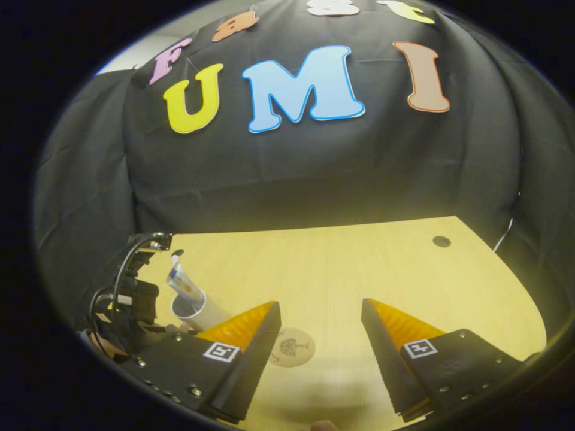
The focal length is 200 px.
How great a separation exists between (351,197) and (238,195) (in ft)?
1.30

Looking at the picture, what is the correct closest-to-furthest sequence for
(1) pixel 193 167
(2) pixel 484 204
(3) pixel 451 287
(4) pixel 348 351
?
(4) pixel 348 351 → (3) pixel 451 287 → (2) pixel 484 204 → (1) pixel 193 167

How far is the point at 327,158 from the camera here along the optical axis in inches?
21.17

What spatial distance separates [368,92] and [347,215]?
0.45 m

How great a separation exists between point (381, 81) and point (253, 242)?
2.267ft

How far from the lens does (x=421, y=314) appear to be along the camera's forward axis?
0.816 feet

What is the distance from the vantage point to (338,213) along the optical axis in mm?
613

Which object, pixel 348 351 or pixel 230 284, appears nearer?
pixel 348 351

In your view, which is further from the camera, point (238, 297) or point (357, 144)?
point (357, 144)

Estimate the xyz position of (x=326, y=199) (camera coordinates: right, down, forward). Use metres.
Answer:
(0.124, -0.058, 0.602)

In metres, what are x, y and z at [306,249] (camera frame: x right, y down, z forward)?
(0.054, 0.111, 0.536)

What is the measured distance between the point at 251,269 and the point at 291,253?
0.12m

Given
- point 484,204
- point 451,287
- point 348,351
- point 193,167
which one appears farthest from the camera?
point 193,167

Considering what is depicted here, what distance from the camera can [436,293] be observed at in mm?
276

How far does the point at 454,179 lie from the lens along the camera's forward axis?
17.02 inches

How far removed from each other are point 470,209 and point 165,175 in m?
1.22

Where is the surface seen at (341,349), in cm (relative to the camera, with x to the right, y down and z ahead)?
(7.9, 25.5, 24.0)

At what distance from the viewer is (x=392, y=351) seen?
0.06m

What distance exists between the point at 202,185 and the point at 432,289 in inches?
32.42

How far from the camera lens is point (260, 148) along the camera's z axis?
1.927ft

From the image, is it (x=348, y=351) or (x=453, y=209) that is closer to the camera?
(x=348, y=351)

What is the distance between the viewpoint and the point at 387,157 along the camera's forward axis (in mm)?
479

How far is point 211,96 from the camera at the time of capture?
549 millimetres
